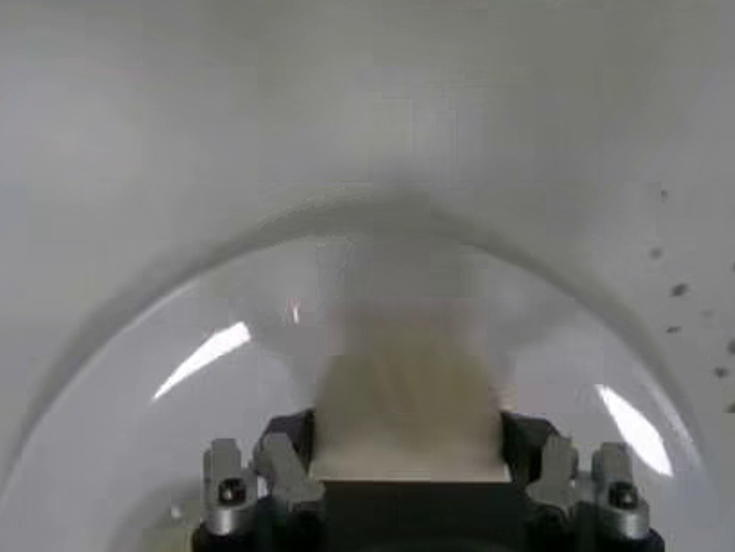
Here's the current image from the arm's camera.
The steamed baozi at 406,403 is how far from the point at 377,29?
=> 18.6 cm
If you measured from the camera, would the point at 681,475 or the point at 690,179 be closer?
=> the point at 681,475
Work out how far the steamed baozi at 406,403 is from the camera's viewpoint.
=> 27.2 cm
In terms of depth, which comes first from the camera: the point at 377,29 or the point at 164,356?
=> the point at 164,356
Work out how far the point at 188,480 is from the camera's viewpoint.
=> 26.1 cm
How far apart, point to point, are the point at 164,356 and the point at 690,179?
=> 27.4 cm
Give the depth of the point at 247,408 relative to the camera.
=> 26.6 cm
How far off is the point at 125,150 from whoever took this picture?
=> 28.7 cm
